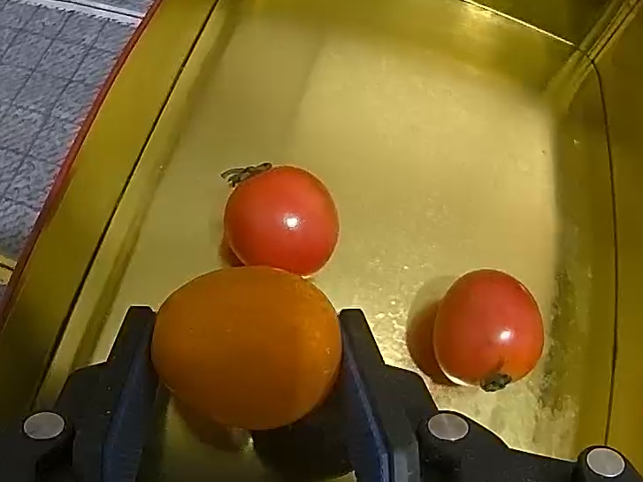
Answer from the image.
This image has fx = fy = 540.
For the red tomato at (487,333) to be kept by the crop, which half of the frame should be trimmed off, right or left?

left

In the camera's view, which way would the orange fruit at (247,346) need to slide to line up with the red tomato at (487,333): left or right?

right

